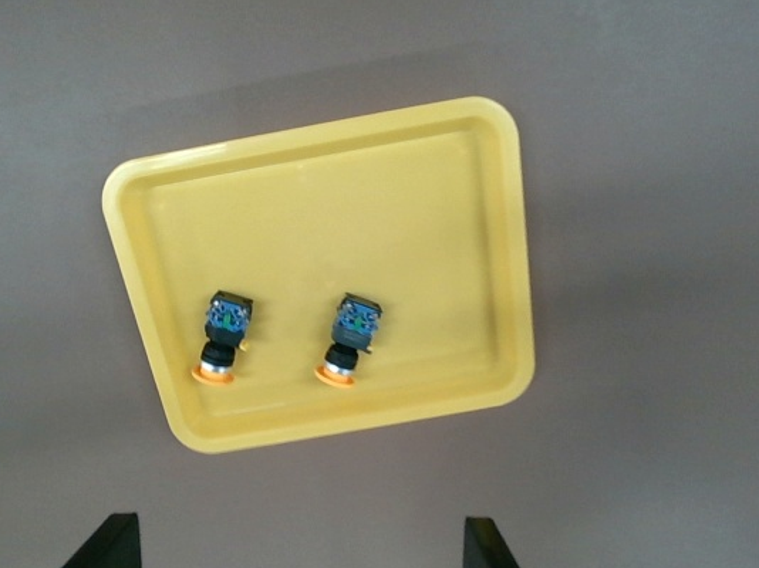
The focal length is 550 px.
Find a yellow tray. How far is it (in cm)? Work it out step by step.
Position in the image: (393, 206)
Opposite edges: (135, 313), (524, 243)
Size in the image = sqrt((524 - 135)**2 + (313 - 243)**2) = 395 px
Actual size ~ 33.1 cm
Depth = focal length * actual size / size in the image = 550 * 33.1 / 395 = 46.1 cm
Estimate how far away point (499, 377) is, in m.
0.507
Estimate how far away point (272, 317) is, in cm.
49.8
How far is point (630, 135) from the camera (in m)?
0.452
